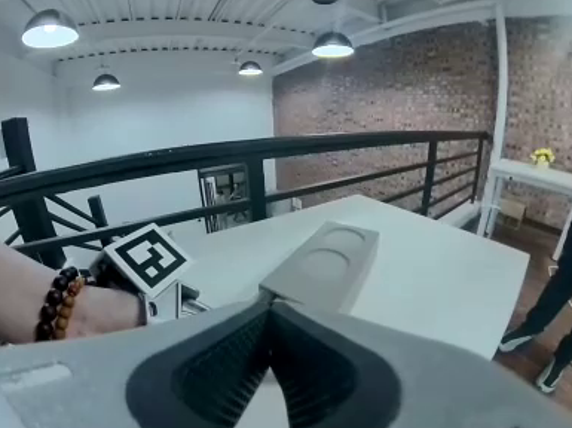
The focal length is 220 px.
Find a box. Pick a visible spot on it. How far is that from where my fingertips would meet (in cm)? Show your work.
Where the fingertips would meet: pixel (258, 298), depth ~ 10.7 cm
Box: pixel (324, 260), depth ~ 35.0 cm
Ahead = object depth - fingertip depth = 35.0 - 10.7 = 24.3 cm
Right of the fingertips ~ 9.1 cm
Down from the fingertips ~ 5.7 cm
Straight-line distance = sqrt(ahead**2 + right**2 + down**2) = sqrt(24.3**2 + 9.1**2 + 5.7**2) = 26.6 cm
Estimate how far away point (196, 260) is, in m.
0.481
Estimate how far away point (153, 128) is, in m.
4.844
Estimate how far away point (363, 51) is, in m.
3.494
